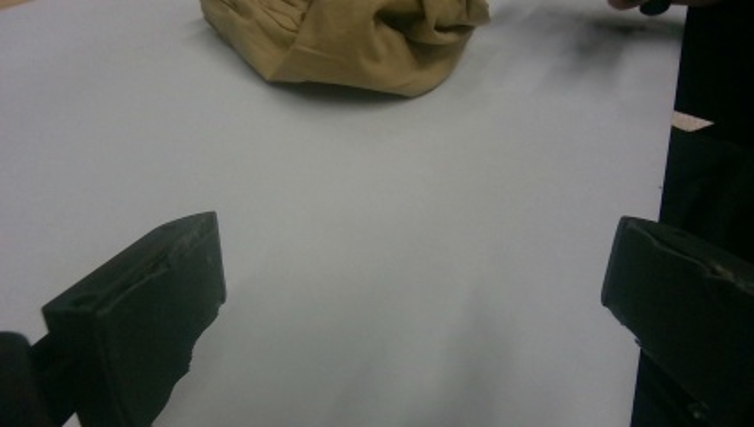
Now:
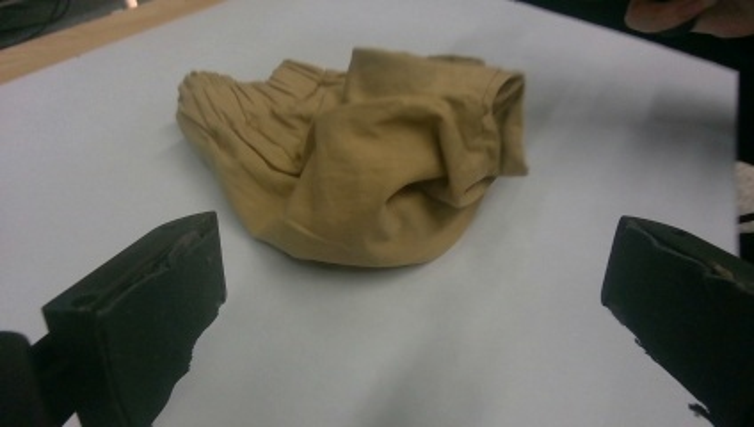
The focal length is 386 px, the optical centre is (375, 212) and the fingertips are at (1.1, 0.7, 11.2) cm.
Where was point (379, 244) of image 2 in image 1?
[372, 63]
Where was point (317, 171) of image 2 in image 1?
[319, 2]
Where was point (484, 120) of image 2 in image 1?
out of view
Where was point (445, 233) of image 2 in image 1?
[427, 75]
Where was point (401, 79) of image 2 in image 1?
out of view
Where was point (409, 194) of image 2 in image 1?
[392, 28]
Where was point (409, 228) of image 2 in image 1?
[395, 55]
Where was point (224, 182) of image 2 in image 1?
[243, 40]
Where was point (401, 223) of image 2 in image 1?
[387, 48]
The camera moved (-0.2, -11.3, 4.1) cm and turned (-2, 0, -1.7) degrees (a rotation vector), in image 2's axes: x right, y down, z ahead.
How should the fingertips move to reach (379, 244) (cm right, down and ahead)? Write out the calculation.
Match in image 1: (372, 63)
Lens distortion: small
Corrected for the turn = (372, 63) rotated by (2, 0, 1.7) degrees = (377, 47)
Disparity in y = 47 - 244 = -197 px
Pixels from centre = 47 - 212 = -165 px
Depth = (focal length * move down - pixels from centre * move ahead) / disparity = (386 * (-11.3) - (-165) * 4.1) / (-197) = (-4361.8 - (-676.5)) / (-197) = -3685.3 / (-197) = 18.7 cm
Right of the camera = (x - centre x) * depth / focal length = (379 - 375) * 18.7 / 386 = 0.2 cm
Down from the camera = (y - centre y) * depth / focal length = (244 - 212) * 18.7 / 386 = 1.6 cm
From the fingertips = (right, down, depth) - fingertips = (0.2, 1.6, 18.7) - (1.1, 0.7, 11.2) = (-0.9, 0.9, 7.5) cm
Is that point where the fingertips would close? no
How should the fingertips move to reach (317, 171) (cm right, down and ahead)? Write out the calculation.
Match in image 1: (319, 2)
Lens distortion: small
Corrected for the turn = (319, 2) rotated by (2, 0, 1.7) degrees = (324, -17)
Disparity in y = -17 - 171 = -188 px
Pixels from centre = -17 - 212 = -229 px
Depth = (focal length * move down - pixels from centre * move ahead) / disparity = (386 * (-11.3) - (-229) * 4.1) / (-188) = (-4361.8 - (-938.9)) / (-188) = -3422.9 / (-188) = 18.2 cm
Right of the camera = (x - centre x) * depth / focal length = (317 - 375) * 18.2 / 386 = -2.7 cm
Down from the camera = (y - centre y) * depth / focal length = (171 - 212) * 18.2 / 386 = -1.9 cm
From the fingertips = (right, down, depth) - fingertips = (-2.7, -1.9, 18.2) - (1.1, 0.7, 11.2) = (-3.8, -2.6, 7.0) cm
Is that point where the fingertips would close? no
